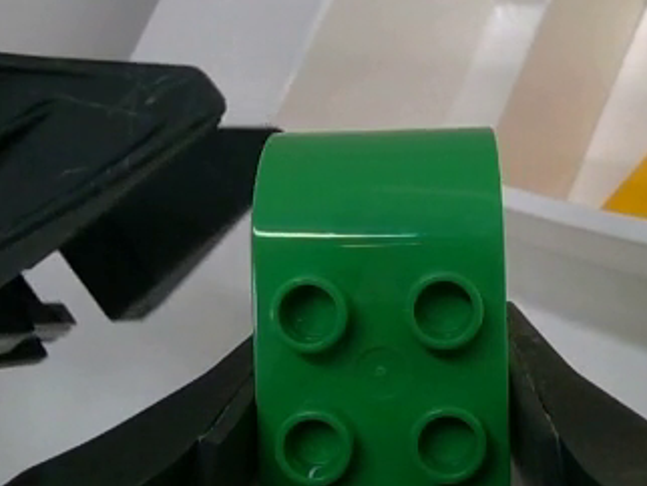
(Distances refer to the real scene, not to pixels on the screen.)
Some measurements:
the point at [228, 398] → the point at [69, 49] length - 0.72 metres
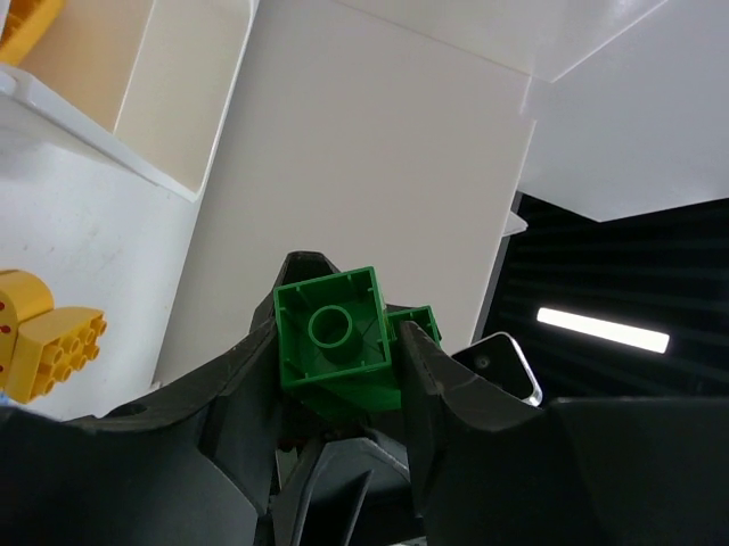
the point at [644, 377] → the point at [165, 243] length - 3.22 metres
